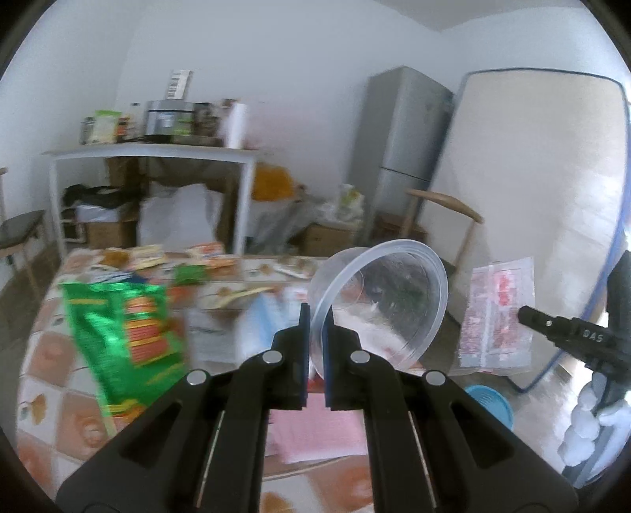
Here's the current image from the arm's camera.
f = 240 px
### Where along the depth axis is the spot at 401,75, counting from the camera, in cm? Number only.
140.2

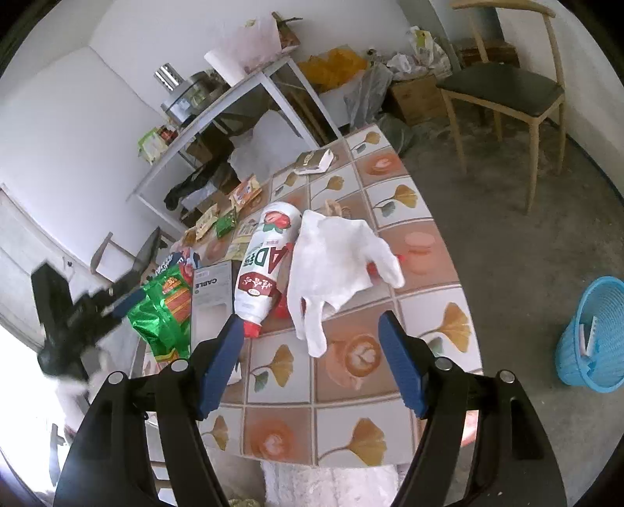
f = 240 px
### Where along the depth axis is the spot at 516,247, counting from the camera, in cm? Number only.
55.3

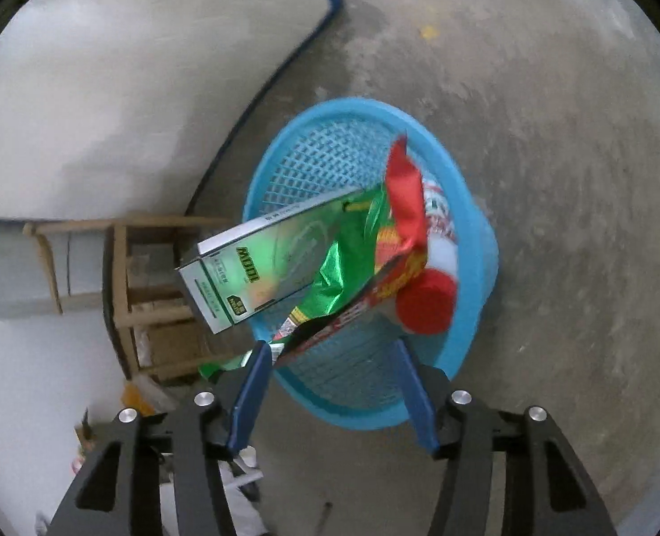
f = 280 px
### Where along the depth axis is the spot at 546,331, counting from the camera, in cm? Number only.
23.7

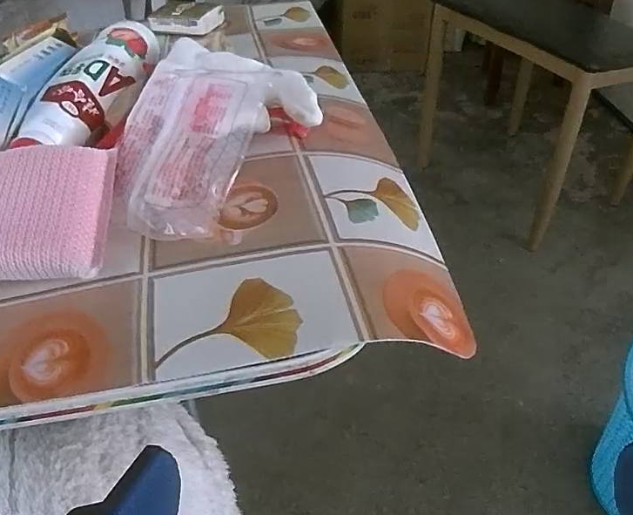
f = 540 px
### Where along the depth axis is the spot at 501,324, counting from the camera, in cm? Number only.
85.2

